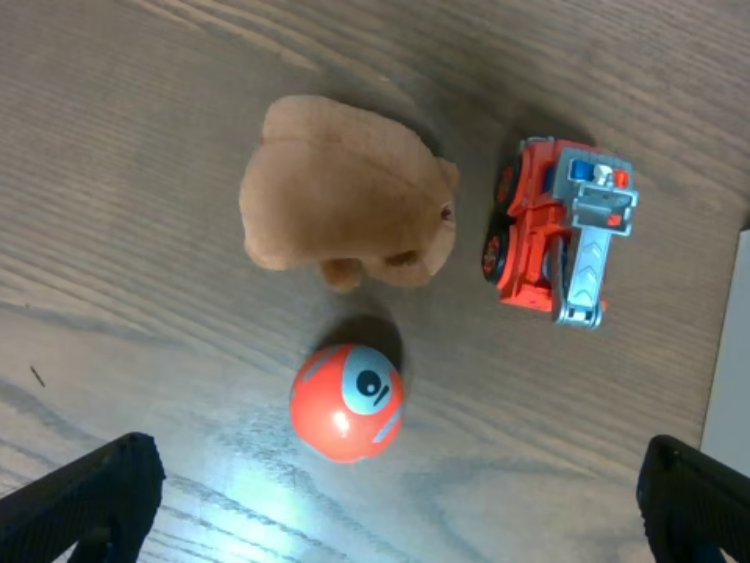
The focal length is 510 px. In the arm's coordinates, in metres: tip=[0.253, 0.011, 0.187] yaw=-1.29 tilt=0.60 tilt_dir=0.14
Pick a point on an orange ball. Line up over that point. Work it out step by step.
Orange ball: at (346, 401)
Going straight down, the gripper lands at: (360, 395)
Offset right in the picture ≈ -0.007 m
Offset up in the picture ≈ -0.003 m
Picture right, in the arm's axes = (cos(yaw), sin(yaw)) = (cos(-1.29), sin(-1.29)) = (0.277, -0.961)
Picture up, in the arm's axes = (-sin(yaw), cos(yaw)) = (0.961, 0.277)
Move = offset right · picture right + offset up · picture up = -0.007 · (0.277, -0.961) + (-0.003) · (0.961, 0.277) = (-0.005, 0.006) m
Target = tip + move = (0.253, 0.011) + (-0.005, 0.006) = (0.248, 0.017) m
Distance to move = √((-0.005)² + 0.006²) = 0.008 m
Already lined up (within 0.02 m)? 0.008 < 0.02, so yes
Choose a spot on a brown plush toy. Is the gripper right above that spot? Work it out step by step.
Brown plush toy: at (349, 186)
Going straight down, the gripper lands at: (360, 395)
Offset right in the picture ≈ -0.008 m
Offset up in the picture ≈ 0.089 m
Picture right, in the arm's axes = (cos(yaw), sin(yaw)) = (cos(-1.29), sin(-1.29)) = (0.277, -0.961)
Picture up, in the arm's axes = (-sin(yaw), cos(yaw)) = (0.961, 0.277)
Move = offset right · picture right + offset up · picture up = -0.008 · (0.277, -0.961) + 0.089 · (0.961, 0.277) = (0.083, 0.032) m
Target = tip + move = (0.253, 0.011) + (0.083, 0.032) = (0.336, 0.043) m
Distance to move = √(0.083² + 0.032²) = 0.089 m
Lined up (within 0.02 m)? 0.089 ≥ 0.02, so no
